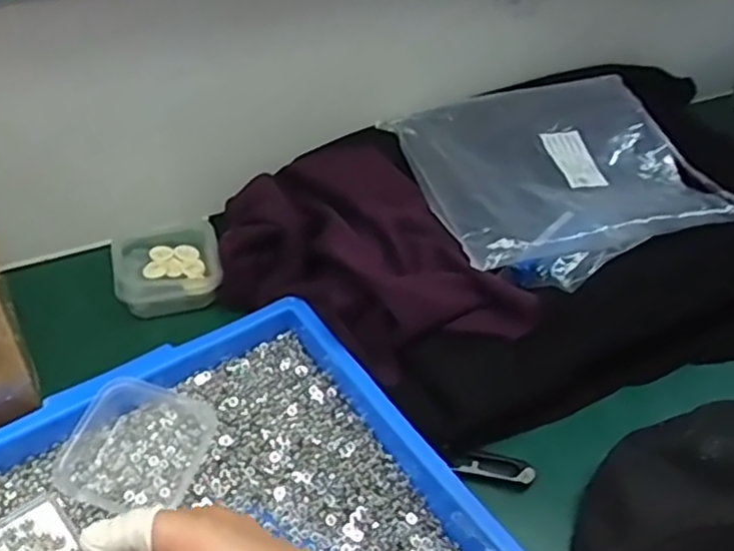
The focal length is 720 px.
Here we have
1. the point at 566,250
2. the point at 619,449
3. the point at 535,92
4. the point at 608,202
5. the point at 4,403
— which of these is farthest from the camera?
the point at 535,92

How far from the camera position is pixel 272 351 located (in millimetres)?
528

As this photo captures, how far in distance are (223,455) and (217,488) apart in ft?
0.072

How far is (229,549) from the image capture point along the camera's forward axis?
0.985 feet

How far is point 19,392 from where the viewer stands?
0.442 meters

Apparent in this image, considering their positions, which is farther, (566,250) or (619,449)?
(566,250)

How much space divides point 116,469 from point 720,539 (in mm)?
375

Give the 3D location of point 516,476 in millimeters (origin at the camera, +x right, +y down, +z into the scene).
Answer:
(101, 136, 488)

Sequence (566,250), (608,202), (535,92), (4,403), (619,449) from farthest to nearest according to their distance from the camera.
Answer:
1. (535,92)
2. (608,202)
3. (566,250)
4. (619,449)
5. (4,403)

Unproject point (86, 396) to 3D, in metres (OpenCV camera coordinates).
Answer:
(-0.185, 0.079, 0.467)

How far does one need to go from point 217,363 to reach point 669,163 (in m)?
0.446

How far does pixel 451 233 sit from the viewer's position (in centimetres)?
54.8

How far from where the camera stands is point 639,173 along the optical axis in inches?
25.61

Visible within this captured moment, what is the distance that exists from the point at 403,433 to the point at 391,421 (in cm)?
1.2

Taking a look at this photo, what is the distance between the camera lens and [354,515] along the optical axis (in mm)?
455

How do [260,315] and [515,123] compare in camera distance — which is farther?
[515,123]

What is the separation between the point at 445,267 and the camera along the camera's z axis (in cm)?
51.4

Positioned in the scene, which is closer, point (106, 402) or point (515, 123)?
point (106, 402)

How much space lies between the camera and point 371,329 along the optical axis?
19.75 inches

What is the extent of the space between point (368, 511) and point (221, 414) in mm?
119

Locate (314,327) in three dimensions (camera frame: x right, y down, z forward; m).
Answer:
(-0.038, 0.038, 0.524)

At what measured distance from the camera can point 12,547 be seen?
1.018 feet

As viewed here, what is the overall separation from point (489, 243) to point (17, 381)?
0.333m
